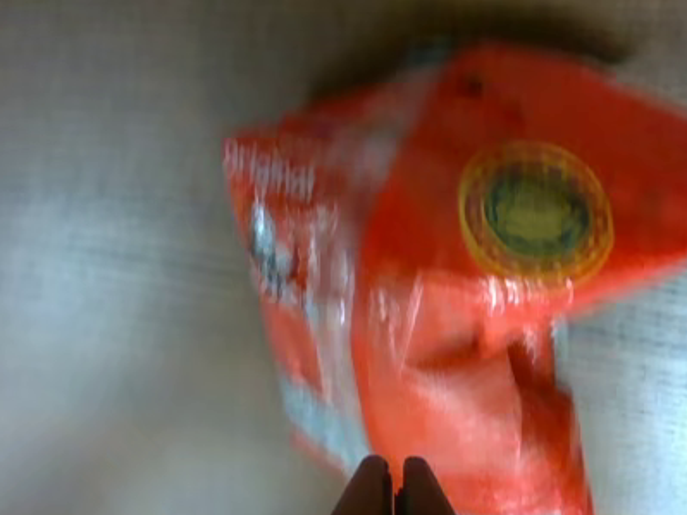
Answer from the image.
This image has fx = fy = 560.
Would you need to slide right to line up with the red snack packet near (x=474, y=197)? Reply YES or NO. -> YES
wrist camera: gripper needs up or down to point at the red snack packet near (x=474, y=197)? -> Up
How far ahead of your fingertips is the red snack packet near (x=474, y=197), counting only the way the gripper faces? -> 0.029 meters
